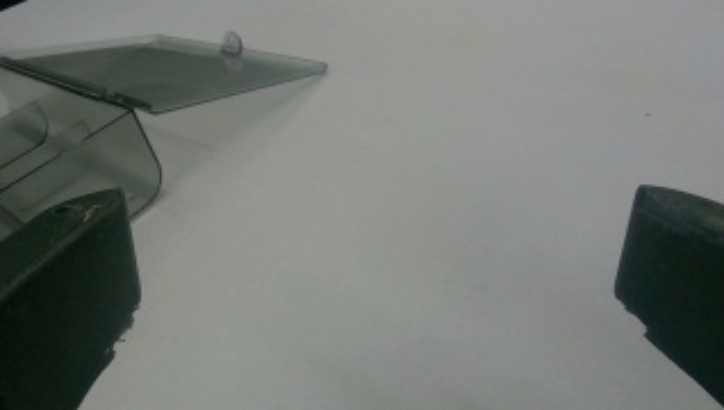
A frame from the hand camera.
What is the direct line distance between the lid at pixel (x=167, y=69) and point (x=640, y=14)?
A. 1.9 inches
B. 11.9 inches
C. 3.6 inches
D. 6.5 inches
B
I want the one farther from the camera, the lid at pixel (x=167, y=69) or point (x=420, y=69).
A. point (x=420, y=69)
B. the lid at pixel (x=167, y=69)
B
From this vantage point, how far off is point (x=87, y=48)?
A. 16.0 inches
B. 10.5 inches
A
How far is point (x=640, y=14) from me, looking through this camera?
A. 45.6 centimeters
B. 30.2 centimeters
B
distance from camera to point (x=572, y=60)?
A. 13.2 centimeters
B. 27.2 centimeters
B
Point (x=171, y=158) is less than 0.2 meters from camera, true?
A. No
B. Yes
A
